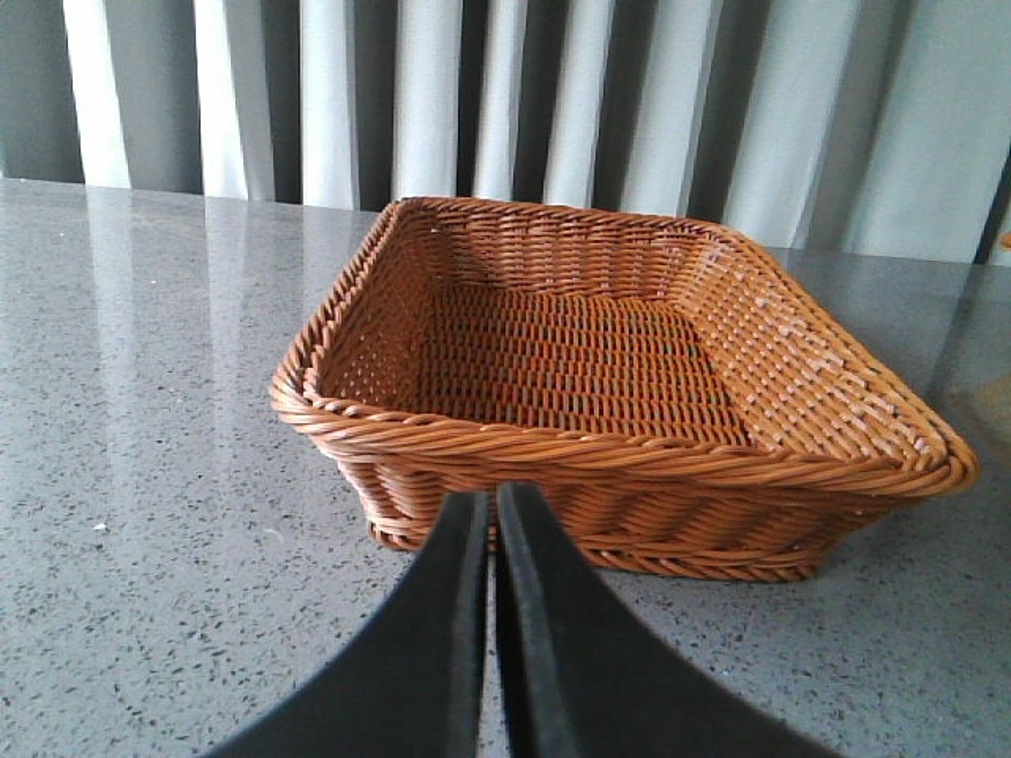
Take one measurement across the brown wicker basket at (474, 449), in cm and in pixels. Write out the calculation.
Actual size ≈ 24.1 cm
Opposite edges: (283, 358), (945, 422)
Apparent size = sqrt((945 - 283)^2 + (422 - 358)^2) = 665 px
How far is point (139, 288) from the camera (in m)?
0.53
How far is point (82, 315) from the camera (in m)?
0.48
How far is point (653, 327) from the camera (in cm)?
50.6
